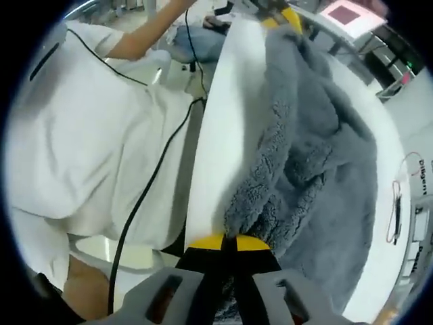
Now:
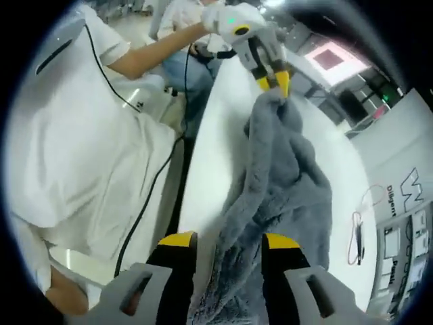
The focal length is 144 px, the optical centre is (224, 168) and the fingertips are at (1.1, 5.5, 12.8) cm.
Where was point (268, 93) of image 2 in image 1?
[280, 28]
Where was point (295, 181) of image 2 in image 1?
[335, 131]
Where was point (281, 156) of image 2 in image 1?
[314, 102]
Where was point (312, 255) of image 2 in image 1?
[357, 227]
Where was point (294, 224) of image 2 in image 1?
[338, 187]
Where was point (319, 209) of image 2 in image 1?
[365, 168]
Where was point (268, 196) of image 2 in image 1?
[305, 148]
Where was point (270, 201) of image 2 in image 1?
[309, 155]
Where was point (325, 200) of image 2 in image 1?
[372, 158]
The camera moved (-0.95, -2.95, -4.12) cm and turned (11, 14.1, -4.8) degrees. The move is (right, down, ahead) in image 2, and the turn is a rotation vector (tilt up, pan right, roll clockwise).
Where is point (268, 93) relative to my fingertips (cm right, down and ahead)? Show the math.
In image 1: (280, 28)
Lens distortion: too large to triangulate
Depth by eye: about 19.6 cm
Right of the camera: about 7.0 cm
Down from the camera: about -11.8 cm
From the fingertips = (right, down, depth) - fingertips = (7.0, -11.8, 19.6) - (1.1, 5.5, 12.8) = (5.9, -17.3, 6.8) cm
Between the fingers? no
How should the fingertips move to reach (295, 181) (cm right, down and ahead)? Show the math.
In image 1: (335, 131)
Lens distortion: too large to triangulate
Depth by eye: about 22.1 cm
Right of the camera: about 12.0 cm
Down from the camera: about 2.1 cm
From the fingertips = (right, down, depth) - fingertips = (12.0, 2.1, 22.1) - (1.1, 5.5, 12.8) = (10.9, -3.4, 9.3) cm
Between the fingers? no
